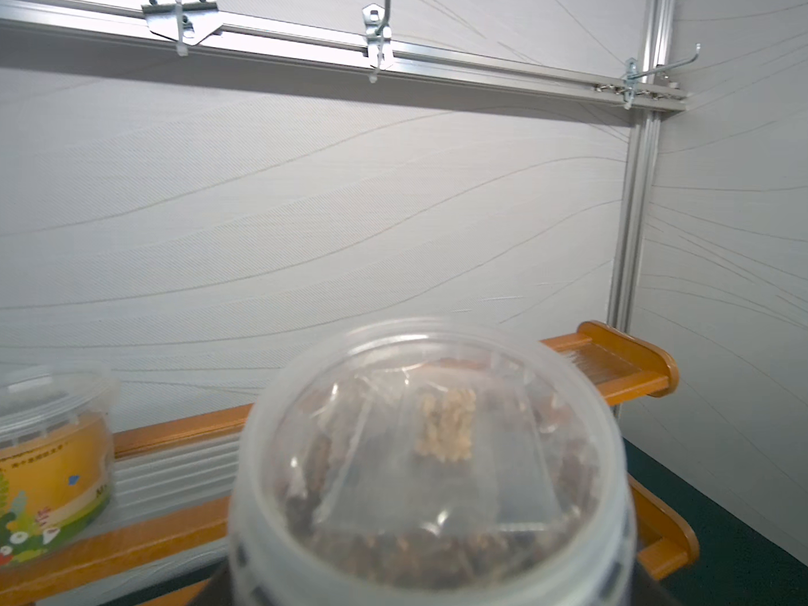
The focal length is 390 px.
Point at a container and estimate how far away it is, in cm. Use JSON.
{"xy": [11, 440], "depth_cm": 15.7}
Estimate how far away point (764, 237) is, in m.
0.54
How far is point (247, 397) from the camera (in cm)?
47.9
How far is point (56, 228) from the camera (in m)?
0.36
